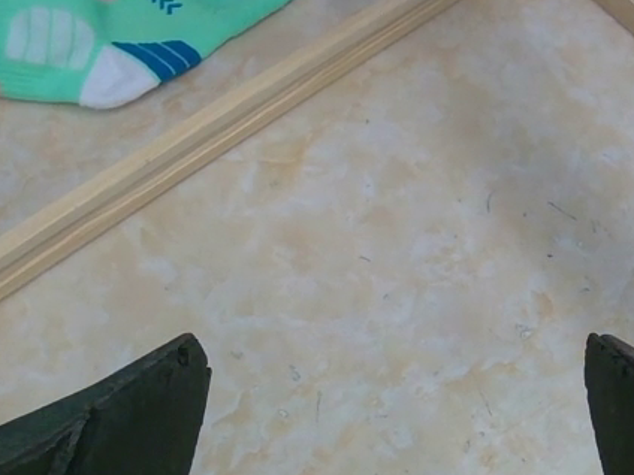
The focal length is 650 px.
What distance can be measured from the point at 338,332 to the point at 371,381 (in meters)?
0.038

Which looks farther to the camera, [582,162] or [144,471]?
[582,162]

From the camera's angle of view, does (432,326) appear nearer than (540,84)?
Yes

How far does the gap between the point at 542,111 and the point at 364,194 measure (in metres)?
0.164

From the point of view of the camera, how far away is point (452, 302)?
1.404 feet

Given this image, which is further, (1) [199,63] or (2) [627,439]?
(1) [199,63]

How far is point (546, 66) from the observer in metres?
0.516

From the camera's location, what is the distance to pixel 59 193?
45.1cm

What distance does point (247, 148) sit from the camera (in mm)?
471

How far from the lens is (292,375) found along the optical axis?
405 mm

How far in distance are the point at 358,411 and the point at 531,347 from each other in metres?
0.124

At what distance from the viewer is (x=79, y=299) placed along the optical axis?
421 mm

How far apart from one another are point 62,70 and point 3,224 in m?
0.114

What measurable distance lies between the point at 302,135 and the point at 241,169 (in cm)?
5.2

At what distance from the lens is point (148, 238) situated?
0.440 metres

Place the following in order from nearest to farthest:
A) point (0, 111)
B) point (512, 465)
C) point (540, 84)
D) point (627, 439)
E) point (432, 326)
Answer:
point (627, 439) < point (512, 465) < point (432, 326) < point (0, 111) < point (540, 84)

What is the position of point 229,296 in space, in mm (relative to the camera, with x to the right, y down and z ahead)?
(-55, 38, 425)

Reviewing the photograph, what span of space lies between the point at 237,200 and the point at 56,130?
13.5cm

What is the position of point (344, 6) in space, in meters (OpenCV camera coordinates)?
(0.024, -0.186, 0.531)

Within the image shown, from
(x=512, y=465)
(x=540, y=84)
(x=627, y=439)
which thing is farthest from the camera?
(x=540, y=84)

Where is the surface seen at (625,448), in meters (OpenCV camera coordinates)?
(0.059, 0.040, 0.115)

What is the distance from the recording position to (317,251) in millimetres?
440

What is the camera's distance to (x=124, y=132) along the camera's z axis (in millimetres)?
473
